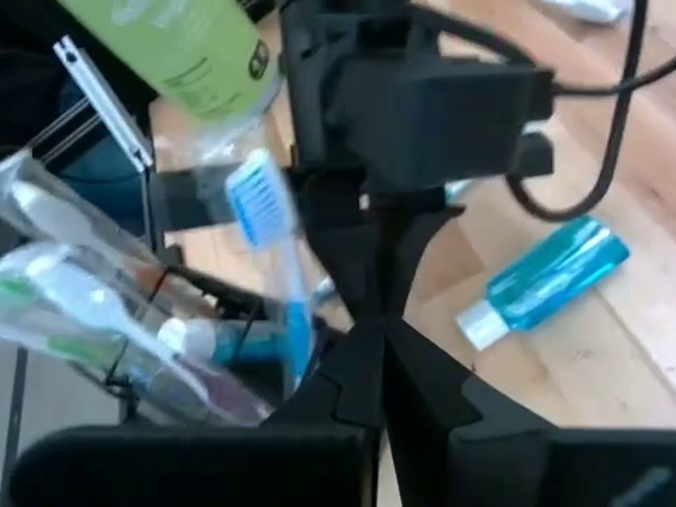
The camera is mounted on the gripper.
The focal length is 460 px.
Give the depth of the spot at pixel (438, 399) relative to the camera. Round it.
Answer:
7 cm
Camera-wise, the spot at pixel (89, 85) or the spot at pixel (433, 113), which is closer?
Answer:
The spot at pixel (433, 113)
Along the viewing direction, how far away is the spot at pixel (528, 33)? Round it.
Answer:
33 cm
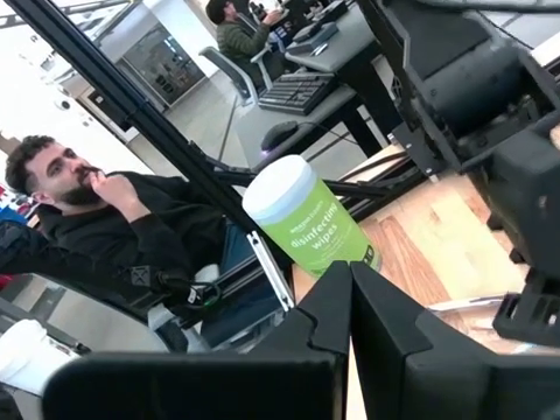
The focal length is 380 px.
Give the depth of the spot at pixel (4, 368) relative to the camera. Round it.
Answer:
247 cm
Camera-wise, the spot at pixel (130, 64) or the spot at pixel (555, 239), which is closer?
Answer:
The spot at pixel (555, 239)
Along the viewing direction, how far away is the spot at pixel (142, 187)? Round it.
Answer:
127 cm
